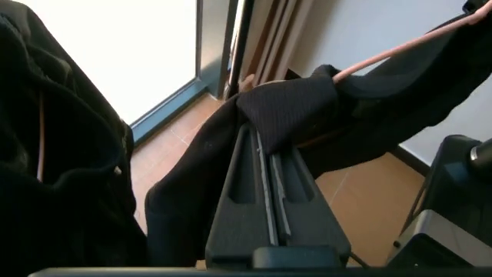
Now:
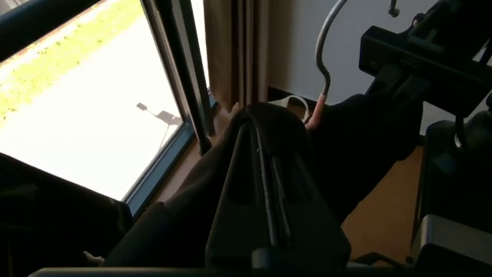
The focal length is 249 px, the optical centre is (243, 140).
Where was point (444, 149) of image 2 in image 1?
[459, 158]
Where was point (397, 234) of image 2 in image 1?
[366, 240]
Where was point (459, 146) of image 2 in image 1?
[474, 159]
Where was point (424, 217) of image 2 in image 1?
[423, 211]
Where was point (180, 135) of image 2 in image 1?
[188, 88]
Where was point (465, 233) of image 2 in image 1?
[457, 234]
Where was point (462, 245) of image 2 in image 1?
[451, 243]
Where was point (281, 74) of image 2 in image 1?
[305, 59]
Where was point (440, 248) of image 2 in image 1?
[431, 240]
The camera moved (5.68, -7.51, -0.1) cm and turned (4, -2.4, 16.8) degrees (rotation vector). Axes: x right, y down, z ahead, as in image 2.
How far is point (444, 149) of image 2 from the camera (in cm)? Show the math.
Same point in image 1: (459, 158)
Lens distortion: small
With the camera's turn undone = (459, 158) rotated by (-4, 2.4, -16.8) degrees = (476, 109)
Disparity in y = 109 − 149 = -40 px
Pixels from centre = 109 − 140 = -31 px
Depth = (focal length × move down − pixels from centre × move ahead) ÷ disparity = (249 × (-7.51) − (-31) × (-0.1)) ÷ (-40) = (-1869.99 − 3.1) ÷ (-40) = -1873.09 ÷ (-40) = 46.8 cm
